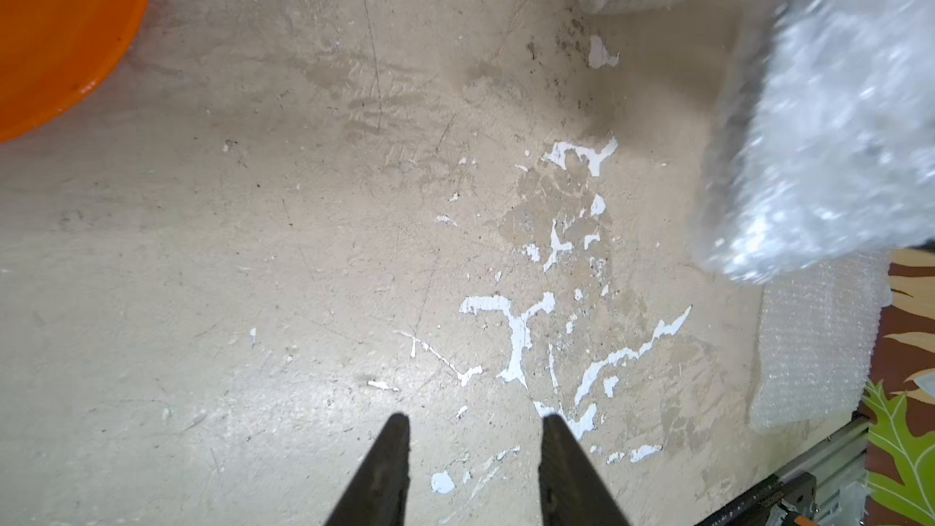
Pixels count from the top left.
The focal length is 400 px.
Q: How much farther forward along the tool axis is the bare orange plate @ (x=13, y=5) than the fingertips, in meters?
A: 0.08
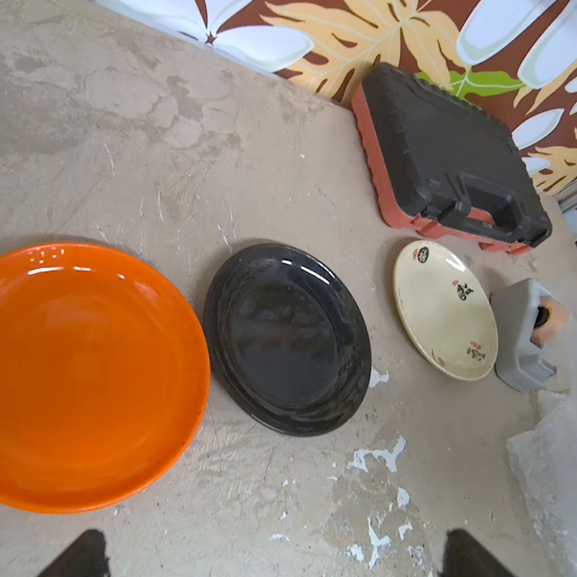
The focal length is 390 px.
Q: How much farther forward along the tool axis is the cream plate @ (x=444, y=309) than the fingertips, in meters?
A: 0.34
